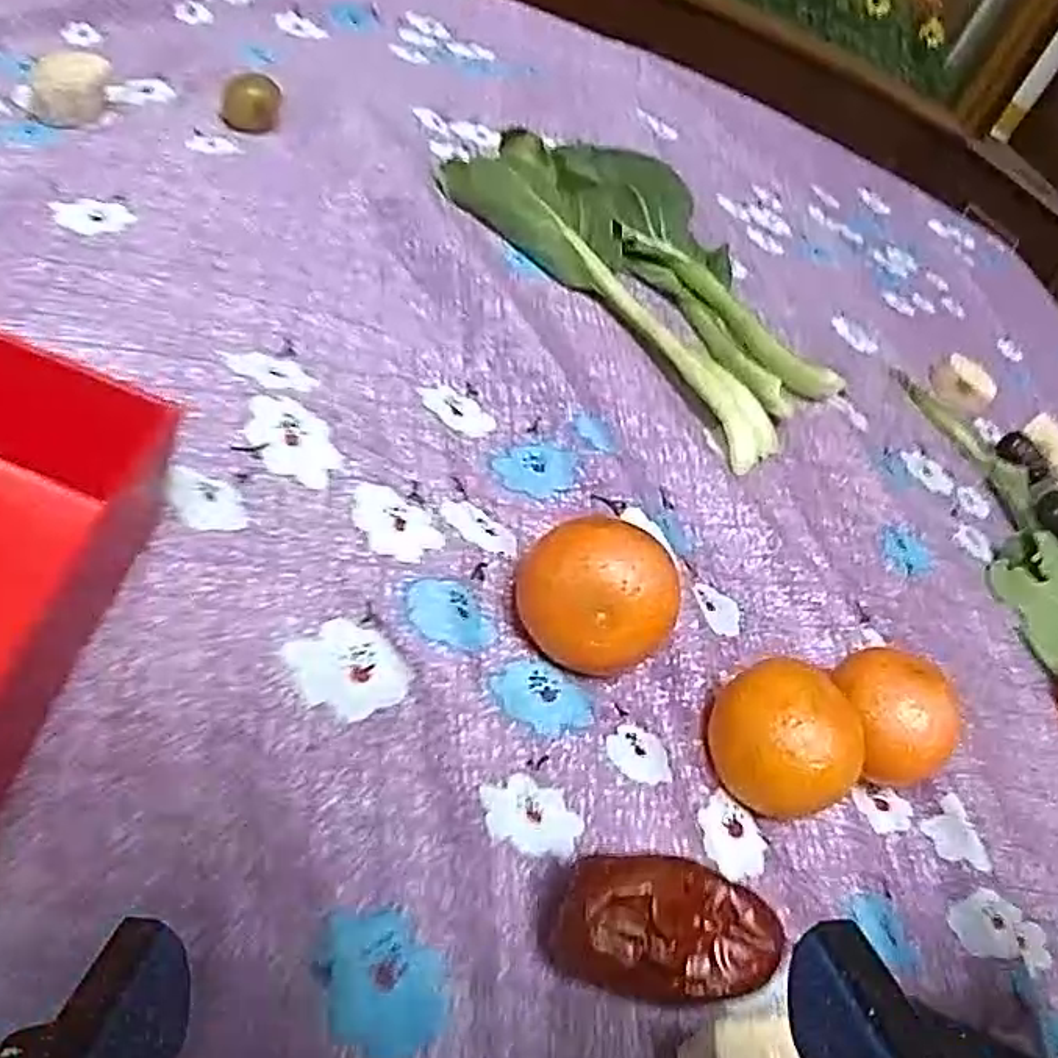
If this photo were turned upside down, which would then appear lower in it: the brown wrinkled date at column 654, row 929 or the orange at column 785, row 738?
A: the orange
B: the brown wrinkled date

A: the orange

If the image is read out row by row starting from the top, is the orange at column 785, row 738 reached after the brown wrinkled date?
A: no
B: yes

A: no

